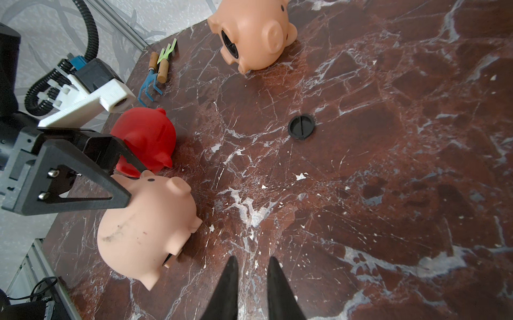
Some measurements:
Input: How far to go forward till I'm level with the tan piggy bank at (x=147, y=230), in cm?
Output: 8.2 centimetres
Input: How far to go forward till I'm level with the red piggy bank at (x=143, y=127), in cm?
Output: 23.6 centimetres
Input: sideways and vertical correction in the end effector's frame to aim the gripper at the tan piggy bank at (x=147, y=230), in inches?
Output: left: 4.5 inches, down: 2.5 inches
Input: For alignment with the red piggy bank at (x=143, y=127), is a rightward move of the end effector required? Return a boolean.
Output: false
